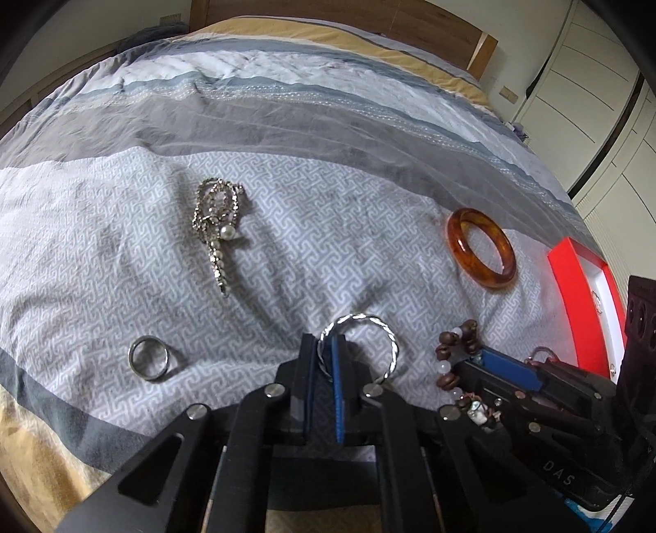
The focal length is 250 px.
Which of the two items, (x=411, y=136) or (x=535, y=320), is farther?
(x=411, y=136)

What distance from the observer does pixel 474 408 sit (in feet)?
0.325

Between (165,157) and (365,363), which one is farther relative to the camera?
(165,157)

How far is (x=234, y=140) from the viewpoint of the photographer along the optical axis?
171mm

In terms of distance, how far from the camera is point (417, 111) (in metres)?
0.361

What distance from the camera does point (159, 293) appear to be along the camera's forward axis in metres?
0.097

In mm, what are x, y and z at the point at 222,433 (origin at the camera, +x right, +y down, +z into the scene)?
(-32, 49, 63)

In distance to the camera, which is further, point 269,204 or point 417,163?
point 417,163

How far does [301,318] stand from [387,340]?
0.042 metres

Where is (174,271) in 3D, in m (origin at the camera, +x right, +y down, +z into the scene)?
(-0.071, -0.002, 0.104)

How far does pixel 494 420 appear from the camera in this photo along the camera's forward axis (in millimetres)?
94

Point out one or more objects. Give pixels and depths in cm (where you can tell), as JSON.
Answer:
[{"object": "red tray", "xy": [574, 279]}, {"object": "wooden headboard", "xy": [410, 24]}, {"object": "plain silver ring", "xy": [148, 362]}, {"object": "twisted silver bangle", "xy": [385, 340]}, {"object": "pearl", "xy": [227, 233], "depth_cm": 12.2}]

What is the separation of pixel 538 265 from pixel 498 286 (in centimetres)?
9.4

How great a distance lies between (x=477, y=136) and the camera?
0.396 metres

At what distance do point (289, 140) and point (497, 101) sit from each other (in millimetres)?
1991

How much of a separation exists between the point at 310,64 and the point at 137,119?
0.414 m

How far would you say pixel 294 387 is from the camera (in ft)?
0.262

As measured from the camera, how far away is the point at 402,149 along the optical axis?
230mm
